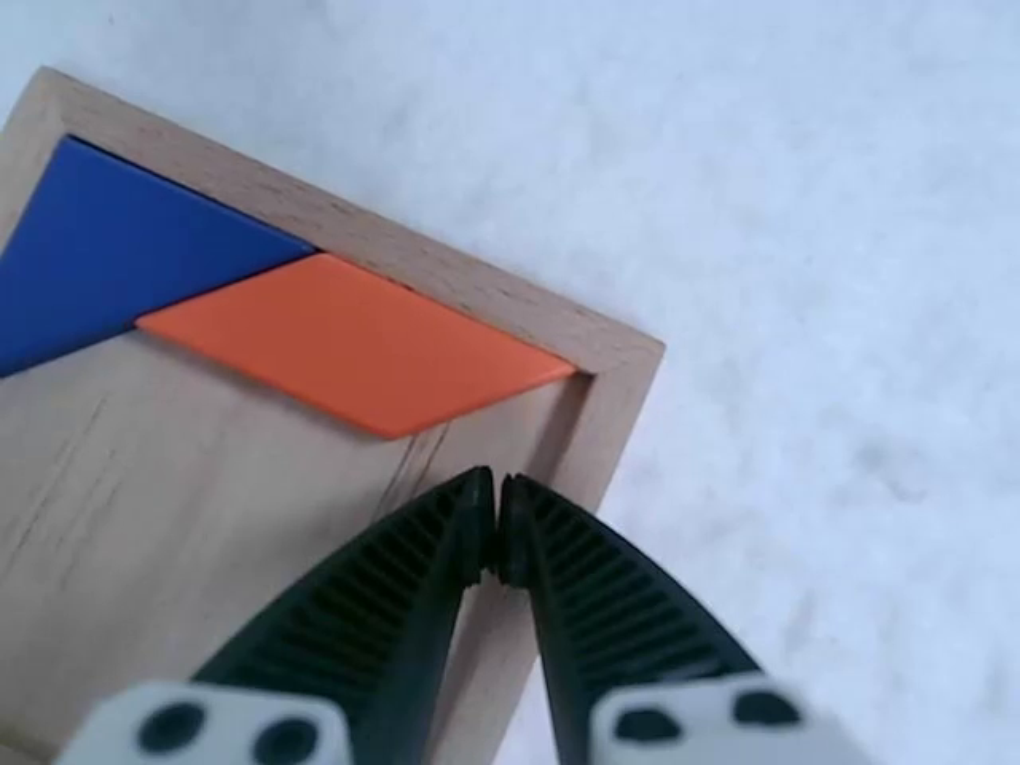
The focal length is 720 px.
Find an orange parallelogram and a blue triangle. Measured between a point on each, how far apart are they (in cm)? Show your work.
Orange parallelogram: pixel (370, 351), depth ~ 12.3 cm
Blue triangle: pixel (115, 243), depth ~ 12.2 cm
Difference in the image plane ~ 4.6 cm
Depth difference = 12.3 - 12.2 = 0.1 cm
Distance = sqrt(difference in the image plane**2 + depth difference**2) = sqrt(4.6**2 + 0.1**2) = 4.6 cm
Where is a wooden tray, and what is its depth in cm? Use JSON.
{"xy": [171, 490], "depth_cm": 12.6}
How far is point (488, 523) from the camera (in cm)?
12.0
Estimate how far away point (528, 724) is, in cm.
12.7
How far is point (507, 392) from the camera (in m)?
0.124
